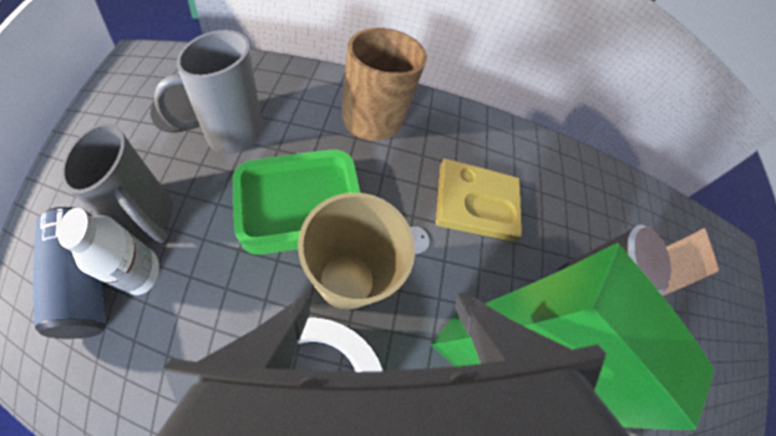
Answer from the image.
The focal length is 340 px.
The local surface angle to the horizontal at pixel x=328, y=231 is 83 degrees.
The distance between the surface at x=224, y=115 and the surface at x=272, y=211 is 10 centimetres.
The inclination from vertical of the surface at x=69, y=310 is 49 degrees.
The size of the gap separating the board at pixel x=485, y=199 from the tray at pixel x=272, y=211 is 8 centimetres.
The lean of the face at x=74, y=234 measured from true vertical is 89 degrees.
